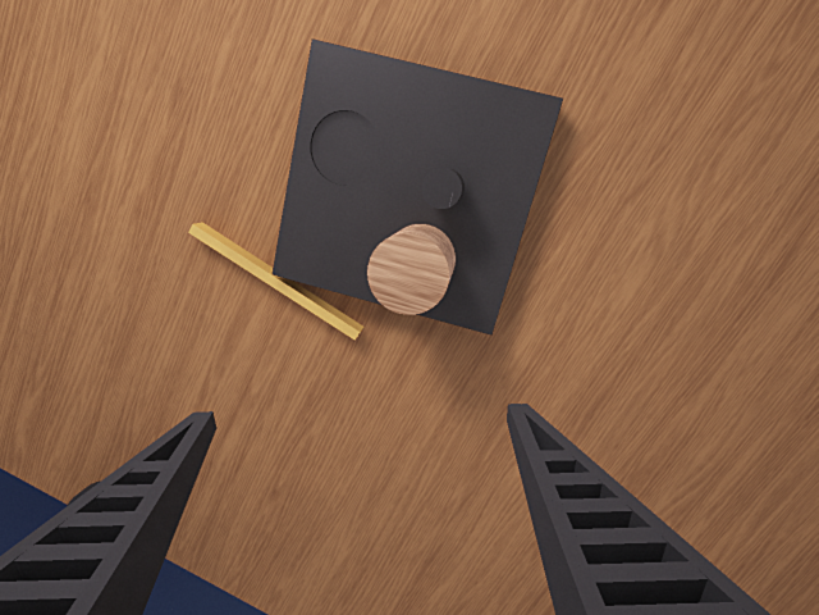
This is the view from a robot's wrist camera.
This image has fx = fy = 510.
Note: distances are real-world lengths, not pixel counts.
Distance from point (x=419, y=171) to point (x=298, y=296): 15 cm
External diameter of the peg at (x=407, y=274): 5 cm
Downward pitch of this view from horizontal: 74 degrees
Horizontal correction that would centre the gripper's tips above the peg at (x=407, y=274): 2 cm
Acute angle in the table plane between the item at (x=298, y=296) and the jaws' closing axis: 33 degrees
